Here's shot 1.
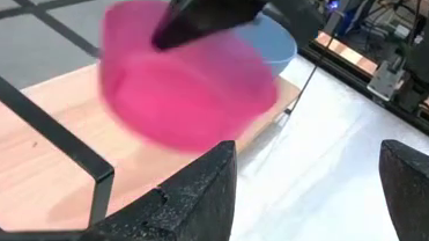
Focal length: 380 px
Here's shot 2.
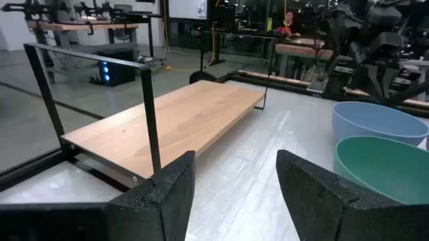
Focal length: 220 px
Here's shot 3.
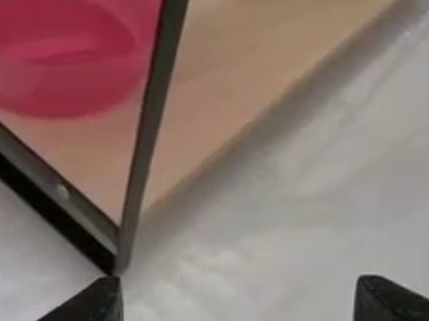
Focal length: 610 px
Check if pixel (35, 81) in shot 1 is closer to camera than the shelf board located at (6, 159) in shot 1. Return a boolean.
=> False
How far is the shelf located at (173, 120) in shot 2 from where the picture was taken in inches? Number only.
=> 15.5
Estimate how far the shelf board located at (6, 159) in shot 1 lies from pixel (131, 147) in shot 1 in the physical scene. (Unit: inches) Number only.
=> 4.0
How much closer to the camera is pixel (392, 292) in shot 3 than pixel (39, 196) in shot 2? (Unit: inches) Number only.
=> 7.3
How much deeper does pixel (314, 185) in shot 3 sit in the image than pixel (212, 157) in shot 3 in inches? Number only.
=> 2.4
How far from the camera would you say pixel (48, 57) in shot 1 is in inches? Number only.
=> 69.2
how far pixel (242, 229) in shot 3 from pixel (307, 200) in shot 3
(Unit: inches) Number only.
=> 1.9
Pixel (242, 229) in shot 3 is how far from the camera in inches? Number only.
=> 13.0
